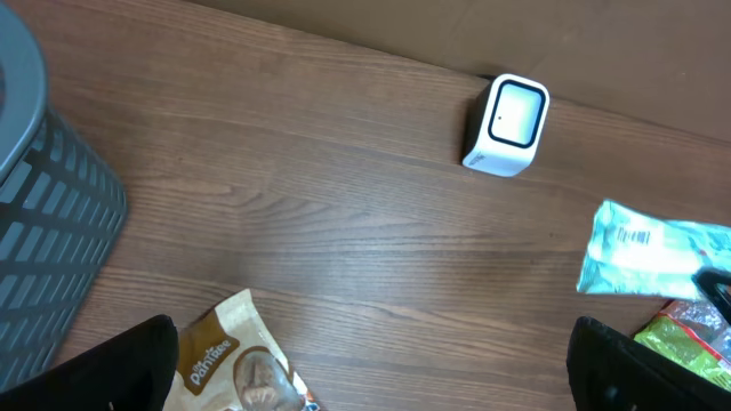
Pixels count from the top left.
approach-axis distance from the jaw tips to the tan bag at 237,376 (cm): 21.0
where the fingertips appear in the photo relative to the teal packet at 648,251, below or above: below
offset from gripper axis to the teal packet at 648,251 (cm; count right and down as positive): (24.1, 10.1)
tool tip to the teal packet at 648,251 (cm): 32.7
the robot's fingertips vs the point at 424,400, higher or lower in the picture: higher
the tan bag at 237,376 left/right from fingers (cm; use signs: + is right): -14.5
